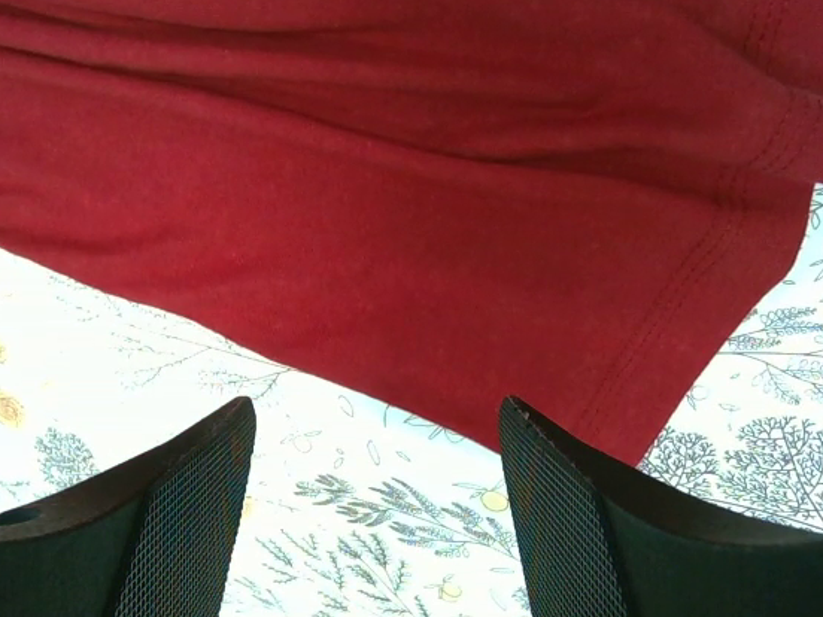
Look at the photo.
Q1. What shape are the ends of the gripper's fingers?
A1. Tapered with rounded tips

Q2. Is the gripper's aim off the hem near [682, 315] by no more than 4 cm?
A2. no

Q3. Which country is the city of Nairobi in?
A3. Kenya

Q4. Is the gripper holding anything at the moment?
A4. No, its two black fingers are open with nothing held between them.

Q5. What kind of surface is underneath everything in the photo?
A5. It is a white surface printed with drawings of plants.

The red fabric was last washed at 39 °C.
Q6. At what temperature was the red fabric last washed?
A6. 39 °C

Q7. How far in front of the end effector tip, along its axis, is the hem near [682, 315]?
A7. about 4.6 cm

